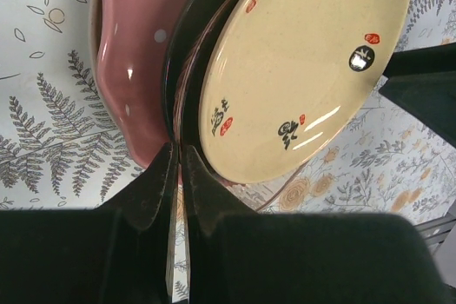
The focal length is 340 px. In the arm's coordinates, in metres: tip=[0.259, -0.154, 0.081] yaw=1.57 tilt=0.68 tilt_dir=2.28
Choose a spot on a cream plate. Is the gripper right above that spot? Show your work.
Cream plate: at (306, 44)
Spot straight below the gripper: (145, 120)
Error right in the image ≈ 0.095 m
Error up in the image ≈ 0.030 m
Image right, in the arm's axes = (cos(yaw), sin(yaw)) = (cos(1.57), sin(1.57)) = (0.001, 1.000)
Image up, in the arm's axes = (-sin(yaw), cos(yaw)) = (-1.000, 0.001)
Move = error right · image right + error up · image up = 0.095 · (0.001, 1.000) + 0.030 · (-1.000, 0.001) = (-0.030, 0.095) m
Target = tip + move = (0.259, -0.154) + (-0.030, 0.095) = (0.229, -0.059) m
Distance to move = √((-0.030)² + 0.095²) = 0.100 m
Lined up (within 0.02 m)? 0.100 ≥ 0.02, so no
